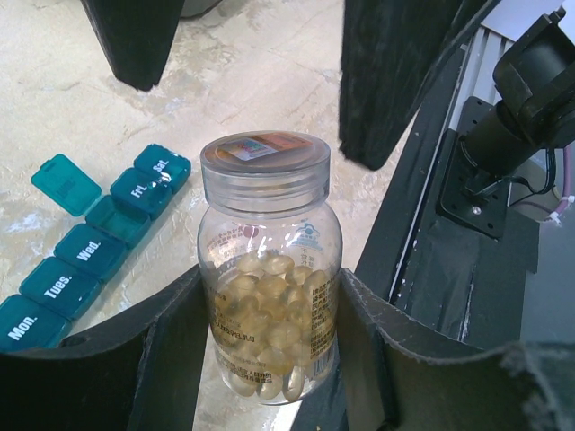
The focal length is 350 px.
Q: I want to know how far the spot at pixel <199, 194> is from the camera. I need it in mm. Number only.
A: 303
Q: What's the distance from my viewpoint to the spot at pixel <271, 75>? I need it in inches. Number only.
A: 15.5
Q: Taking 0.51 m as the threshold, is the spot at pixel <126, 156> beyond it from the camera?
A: no
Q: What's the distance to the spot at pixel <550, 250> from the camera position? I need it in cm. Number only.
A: 35.4
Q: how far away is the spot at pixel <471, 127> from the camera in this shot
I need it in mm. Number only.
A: 417
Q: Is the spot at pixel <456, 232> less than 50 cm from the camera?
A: yes
